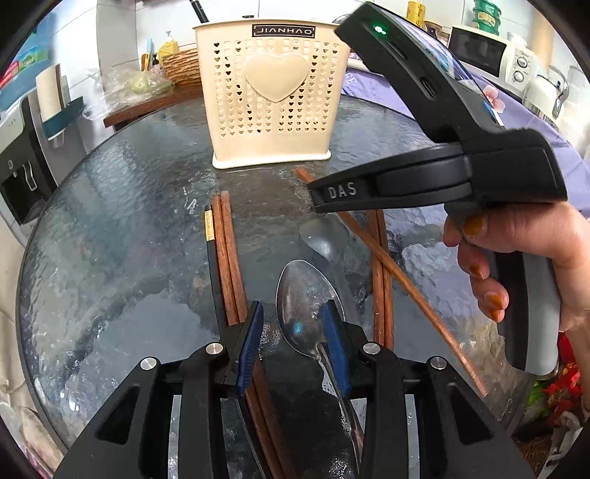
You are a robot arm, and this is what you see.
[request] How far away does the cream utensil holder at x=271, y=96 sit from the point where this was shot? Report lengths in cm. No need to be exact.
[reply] 17 cm
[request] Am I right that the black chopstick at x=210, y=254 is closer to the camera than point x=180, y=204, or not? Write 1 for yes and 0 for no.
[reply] 1
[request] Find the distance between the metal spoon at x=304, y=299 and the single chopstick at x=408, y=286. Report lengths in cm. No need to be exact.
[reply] 7 cm
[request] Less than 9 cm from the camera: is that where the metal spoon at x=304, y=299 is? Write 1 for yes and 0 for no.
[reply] 0
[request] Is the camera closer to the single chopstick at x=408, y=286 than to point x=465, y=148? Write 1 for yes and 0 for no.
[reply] 0
